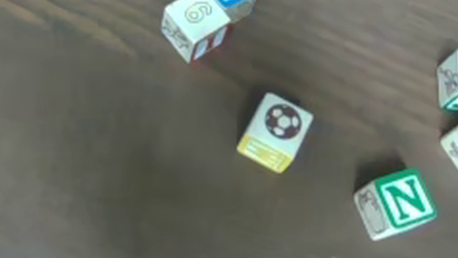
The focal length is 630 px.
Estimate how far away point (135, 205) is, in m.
0.36
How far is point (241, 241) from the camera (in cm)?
35.5
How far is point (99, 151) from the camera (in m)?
0.37
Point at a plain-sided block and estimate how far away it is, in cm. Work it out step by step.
Pixel: (272, 137)
Endpoints: (259, 163), (291, 104)
Apparent size = √((291 − 259)² + (163 − 104)²) = 67 px
Physical size ≈ 3.9 cm
Distance from the camera = focal length × physical size / apparent size = 630 × 3.9 / 67 = 36.7 cm
